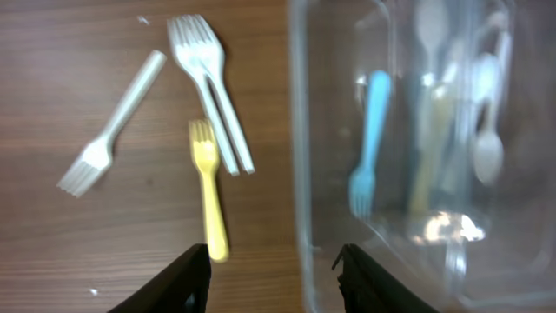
Question: Given that the white fork @ (x=93, y=162) won't move, must the blue fork @ (x=361, y=179) go left or right to reach it?
[1] right
[2] left
Answer: 2

Question: Is the yellow fork @ (x=201, y=135) to the left of the robot's fingers?
[1] No
[2] Yes
Answer: 2

